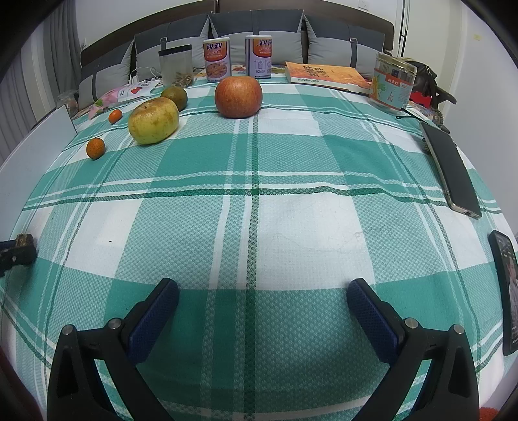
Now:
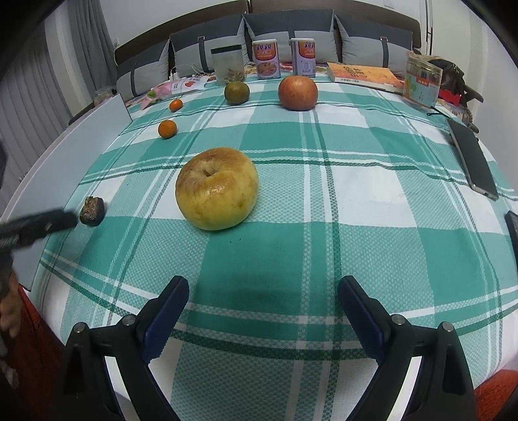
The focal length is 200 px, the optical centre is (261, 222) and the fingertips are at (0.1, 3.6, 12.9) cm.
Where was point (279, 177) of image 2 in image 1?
[188, 217]
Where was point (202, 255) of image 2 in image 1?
[102, 316]
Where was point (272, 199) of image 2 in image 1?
[173, 252]
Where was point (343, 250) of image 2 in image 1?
[259, 330]
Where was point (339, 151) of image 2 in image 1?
[276, 171]
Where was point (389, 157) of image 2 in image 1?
[346, 176]
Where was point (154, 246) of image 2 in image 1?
[65, 302]
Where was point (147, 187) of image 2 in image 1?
[65, 225]
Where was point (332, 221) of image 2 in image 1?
[246, 289]
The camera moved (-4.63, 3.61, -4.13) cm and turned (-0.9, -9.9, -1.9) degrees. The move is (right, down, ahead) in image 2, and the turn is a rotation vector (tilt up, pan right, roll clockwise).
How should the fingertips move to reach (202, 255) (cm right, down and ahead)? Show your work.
Match in image 1: (102, 316)
Lens distortion: too large to triangulate
Estimated depth ~ 14.8 cm
Right of the camera = (x - centre x) * depth / focal length = (202 - 261) * 14.8 / 200 = -4.4 cm
Down from the camera = (y - centre y) * depth / focal length = (255 - 222) * 14.8 / 200 = 2.4 cm
From the fingertips = (right, down, depth) - fingertips = (-4.4, 2.4, 14.8) - (0.1, 3.6, 12.9) = (-4.5, -1.2, 1.9) cm
Between the fingers? no
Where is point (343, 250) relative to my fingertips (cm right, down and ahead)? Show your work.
Match in image 1: (259, 330)
Lens distortion: too large to triangulate
Estimated depth ~ 13.6 cm
Right of the camera ~ 6.0 cm
Down from the camera ~ 2.0 cm
From the fingertips = (right, down, depth) - fingertips = (6.0, 2.0, 13.6) - (0.1, 3.6, 12.9) = (5.9, -1.6, 0.7) cm
Between the fingers? no
